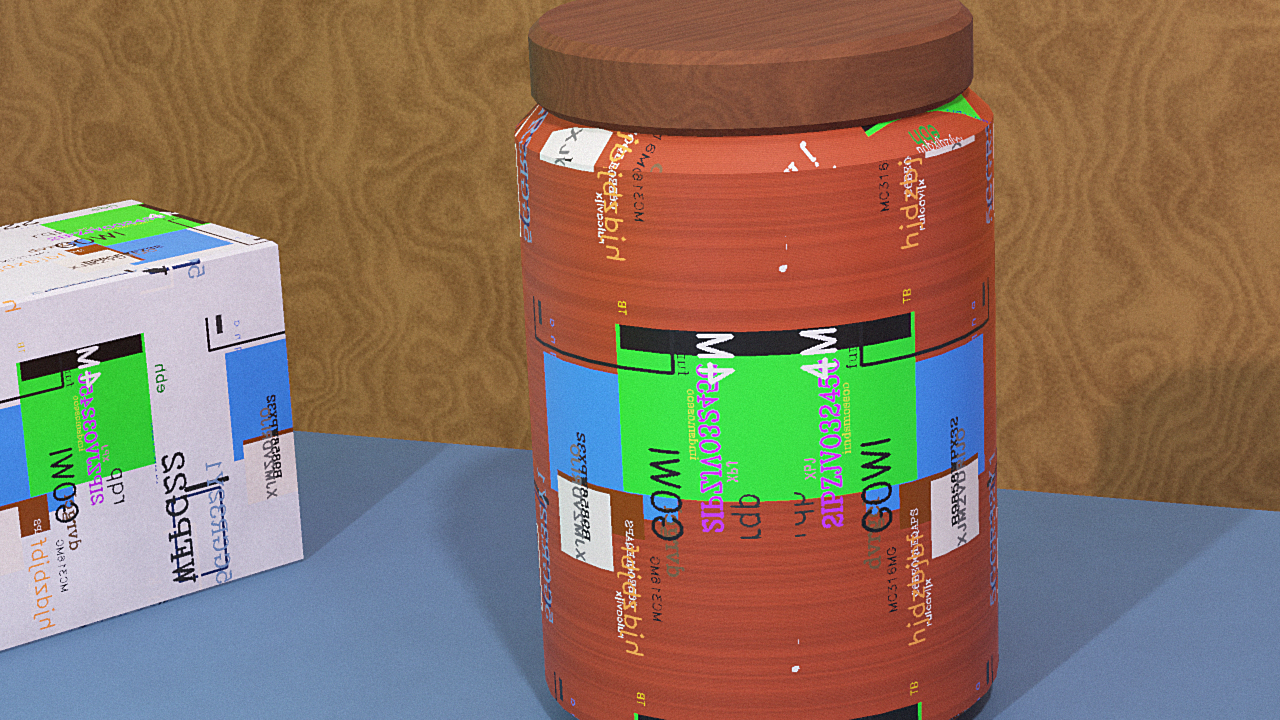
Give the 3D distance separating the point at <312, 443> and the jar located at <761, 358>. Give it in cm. 25.1 centimetres.
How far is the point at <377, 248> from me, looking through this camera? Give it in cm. 95.7 centimetres.
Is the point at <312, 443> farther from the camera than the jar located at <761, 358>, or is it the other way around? The point at <312, 443>.
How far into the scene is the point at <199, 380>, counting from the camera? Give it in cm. 61.9 centimetres.
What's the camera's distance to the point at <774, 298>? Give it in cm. 49.6 centimetres.
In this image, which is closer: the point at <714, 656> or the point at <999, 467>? The point at <714, 656>.
